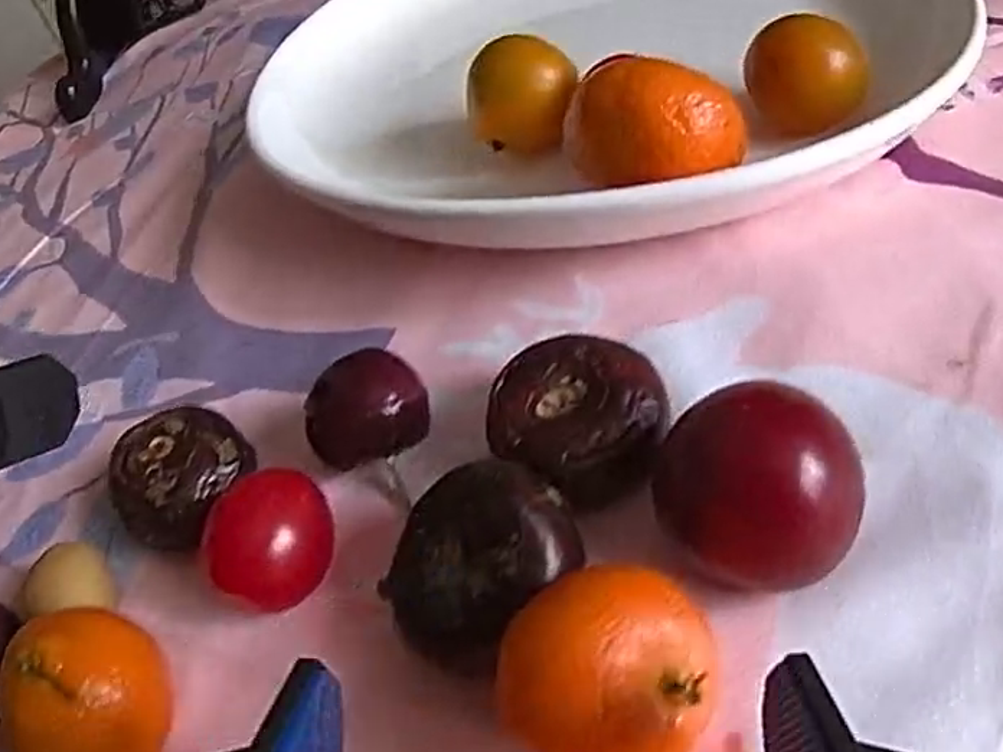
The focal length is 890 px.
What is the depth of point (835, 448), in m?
0.151
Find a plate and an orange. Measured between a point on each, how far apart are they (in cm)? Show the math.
Plate: at (358, 111), depth ≈ 31.0 cm
Orange: at (607, 664), depth ≈ 13.5 cm
Offset in the image plane ≈ 18.0 cm
Depth offset = 31.0 − 13.5 = 17.5 cm
Distance = √(offset in the image plane² + depth offset²) = √(18.0² + 17.5²) = 25.1 cm
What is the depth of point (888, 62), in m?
0.261
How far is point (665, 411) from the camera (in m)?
0.188
